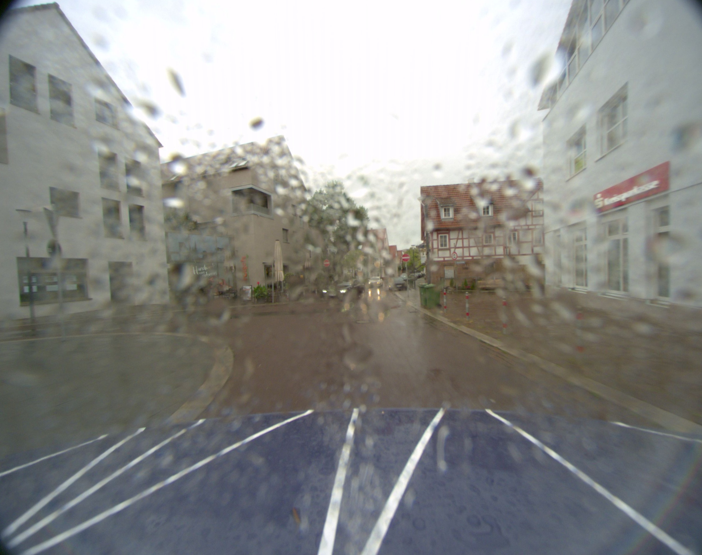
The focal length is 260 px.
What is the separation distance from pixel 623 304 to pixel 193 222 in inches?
982

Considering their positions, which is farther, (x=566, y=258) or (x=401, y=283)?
(x=401, y=283)

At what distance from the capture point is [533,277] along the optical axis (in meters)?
20.9

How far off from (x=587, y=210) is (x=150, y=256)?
23818mm

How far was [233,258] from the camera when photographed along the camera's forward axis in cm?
2288

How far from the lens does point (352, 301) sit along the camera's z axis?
16760 mm

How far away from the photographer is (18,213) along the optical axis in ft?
39.5

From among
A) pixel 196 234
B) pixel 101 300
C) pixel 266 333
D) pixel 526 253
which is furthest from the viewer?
pixel 526 253

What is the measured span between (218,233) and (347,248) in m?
12.7

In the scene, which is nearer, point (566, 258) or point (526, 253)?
point (566, 258)

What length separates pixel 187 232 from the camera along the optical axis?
20999mm

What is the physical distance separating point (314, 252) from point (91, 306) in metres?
24.4

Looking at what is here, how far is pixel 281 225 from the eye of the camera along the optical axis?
25882 millimetres

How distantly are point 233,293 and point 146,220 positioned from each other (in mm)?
7755

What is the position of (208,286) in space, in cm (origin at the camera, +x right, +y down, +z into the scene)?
(-1106, 68, 2020)

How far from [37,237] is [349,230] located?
19.3 metres

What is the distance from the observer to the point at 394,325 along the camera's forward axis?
8.44m

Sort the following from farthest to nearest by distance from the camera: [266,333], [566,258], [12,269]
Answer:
[12,269]
[566,258]
[266,333]

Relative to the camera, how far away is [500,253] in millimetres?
22442

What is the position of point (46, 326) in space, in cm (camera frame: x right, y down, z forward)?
(-1260, 204, 1093)

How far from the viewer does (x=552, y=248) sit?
1207 cm

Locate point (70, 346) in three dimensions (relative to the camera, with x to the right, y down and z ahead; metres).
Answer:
(-7.65, 1.88, 7.17)

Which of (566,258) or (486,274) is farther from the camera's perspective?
(486,274)
